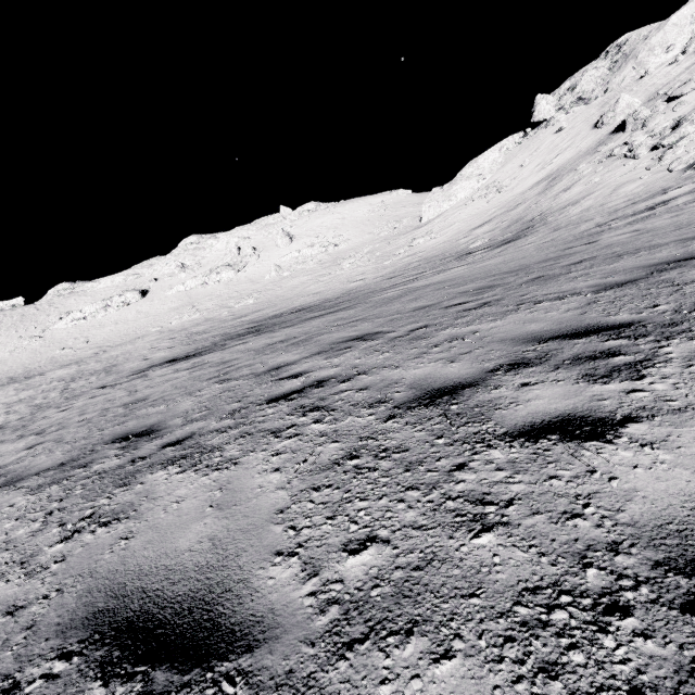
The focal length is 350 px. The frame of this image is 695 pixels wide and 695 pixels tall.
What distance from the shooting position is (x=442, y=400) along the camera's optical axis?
9.93 feet

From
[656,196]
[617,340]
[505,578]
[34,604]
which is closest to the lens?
[505,578]

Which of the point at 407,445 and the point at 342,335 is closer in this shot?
the point at 407,445

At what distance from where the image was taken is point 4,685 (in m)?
1.51

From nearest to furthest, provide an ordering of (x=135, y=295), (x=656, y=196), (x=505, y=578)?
(x=505, y=578), (x=656, y=196), (x=135, y=295)

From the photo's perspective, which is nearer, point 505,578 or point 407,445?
point 505,578

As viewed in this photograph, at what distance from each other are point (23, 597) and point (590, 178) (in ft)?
103

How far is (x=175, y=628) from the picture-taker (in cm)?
155

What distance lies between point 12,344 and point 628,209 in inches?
2618

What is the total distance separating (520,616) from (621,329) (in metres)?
3.22

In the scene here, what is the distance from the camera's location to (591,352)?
121 inches

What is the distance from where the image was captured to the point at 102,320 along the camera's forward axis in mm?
50156

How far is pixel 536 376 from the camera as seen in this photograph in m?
2.94

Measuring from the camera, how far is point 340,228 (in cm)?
5469

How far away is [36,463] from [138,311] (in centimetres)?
5257

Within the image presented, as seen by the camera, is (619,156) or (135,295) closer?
(619,156)

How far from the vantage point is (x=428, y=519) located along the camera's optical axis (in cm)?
175

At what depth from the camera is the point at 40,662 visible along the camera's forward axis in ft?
5.17

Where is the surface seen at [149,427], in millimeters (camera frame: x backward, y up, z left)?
(-5266, -1209, 3003)

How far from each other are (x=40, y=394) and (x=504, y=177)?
46.8m

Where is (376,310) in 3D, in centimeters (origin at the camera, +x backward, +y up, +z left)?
(-1143, 123, -95)

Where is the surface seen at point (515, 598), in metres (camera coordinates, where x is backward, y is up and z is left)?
(-1.25, -0.91, -0.61)

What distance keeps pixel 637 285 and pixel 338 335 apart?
5470mm
